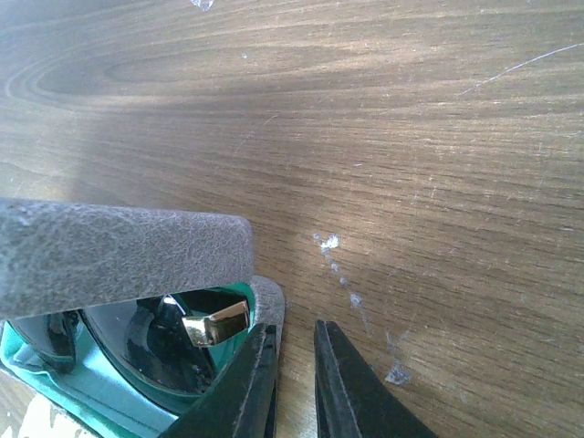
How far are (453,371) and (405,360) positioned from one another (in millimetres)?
11

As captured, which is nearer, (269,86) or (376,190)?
(376,190)

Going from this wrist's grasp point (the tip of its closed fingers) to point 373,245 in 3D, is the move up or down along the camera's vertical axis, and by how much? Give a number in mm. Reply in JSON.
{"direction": "up", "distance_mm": 26}

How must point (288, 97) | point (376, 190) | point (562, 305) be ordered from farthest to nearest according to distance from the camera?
point (288, 97) > point (376, 190) > point (562, 305)

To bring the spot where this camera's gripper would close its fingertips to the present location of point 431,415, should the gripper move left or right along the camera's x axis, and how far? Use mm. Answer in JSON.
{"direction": "right", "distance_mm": 32}

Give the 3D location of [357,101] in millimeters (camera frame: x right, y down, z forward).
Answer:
(20, -37, 112)

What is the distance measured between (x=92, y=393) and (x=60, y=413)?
5.1 cm

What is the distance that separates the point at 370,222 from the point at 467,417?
52mm

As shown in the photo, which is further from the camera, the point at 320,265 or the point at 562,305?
the point at 320,265

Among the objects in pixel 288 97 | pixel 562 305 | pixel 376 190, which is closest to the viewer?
pixel 562 305

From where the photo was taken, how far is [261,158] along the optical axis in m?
0.129

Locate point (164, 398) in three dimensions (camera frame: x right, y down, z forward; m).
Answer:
(-0.039, 0.054, 0.107)

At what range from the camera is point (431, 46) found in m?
0.102

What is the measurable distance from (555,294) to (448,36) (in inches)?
2.87

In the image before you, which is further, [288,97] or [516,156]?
[288,97]

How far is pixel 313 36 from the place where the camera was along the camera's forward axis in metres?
0.127

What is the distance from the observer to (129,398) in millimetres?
128

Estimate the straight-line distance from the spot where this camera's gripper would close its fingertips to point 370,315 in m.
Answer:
0.022

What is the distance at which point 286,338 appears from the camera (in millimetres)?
110

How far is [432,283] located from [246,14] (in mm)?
130

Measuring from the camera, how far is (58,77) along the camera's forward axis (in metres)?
0.243

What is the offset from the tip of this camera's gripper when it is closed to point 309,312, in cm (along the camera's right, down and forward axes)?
(0.4, -0.5, 1.1)

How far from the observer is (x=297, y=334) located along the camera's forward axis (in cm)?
10.8

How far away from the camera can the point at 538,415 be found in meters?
0.074

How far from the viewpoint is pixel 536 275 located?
0.258 feet

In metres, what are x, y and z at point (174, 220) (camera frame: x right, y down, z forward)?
(-0.025, 0.000, 0.076)

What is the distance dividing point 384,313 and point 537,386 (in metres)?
0.036
